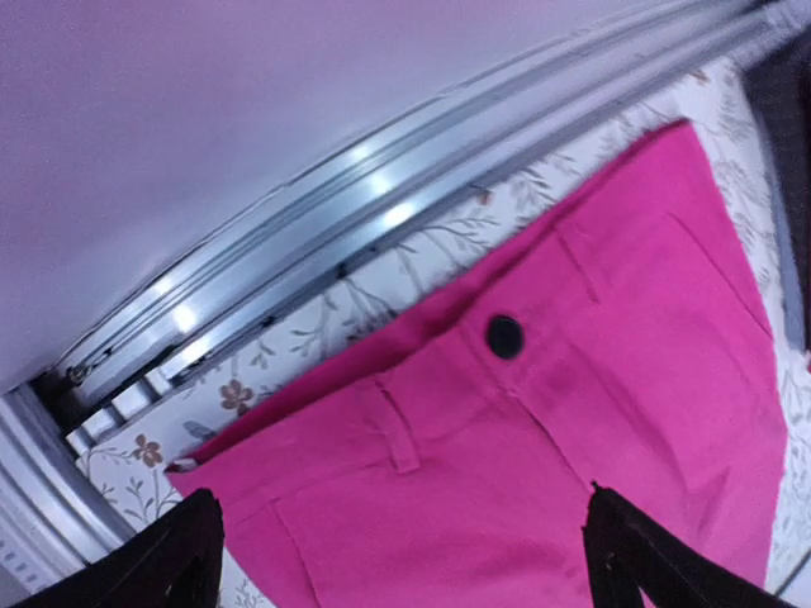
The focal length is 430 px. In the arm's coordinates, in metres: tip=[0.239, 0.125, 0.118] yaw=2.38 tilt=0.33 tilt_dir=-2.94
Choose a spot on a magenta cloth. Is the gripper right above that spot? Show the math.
Magenta cloth: pixel (418, 474)
Going straight down, the gripper lands at: (358, 368)
Error right in the picture ≈ 0.027 m
Error up in the picture ≈ -0.056 m
Picture right, in the arm's axes = (cos(yaw), sin(yaw)) = (cos(2.38), sin(2.38)) = (-0.724, 0.690)
Picture up, in the arm's axes = (-sin(yaw), cos(yaw)) = (-0.690, -0.724)
Move = error right · picture right + error up · picture up = 0.027 · (-0.724, 0.690) + (-0.056) · (-0.690, -0.724) = (0.019, 0.059) m
Goal = tip + move = (0.239, 0.125) + (0.019, 0.059) = (0.258, 0.184) m
Distance to move = √(0.019² + 0.059²) = 0.062 m
Lined up (within 0.02 m)? 0.062 ≥ 0.02, so no
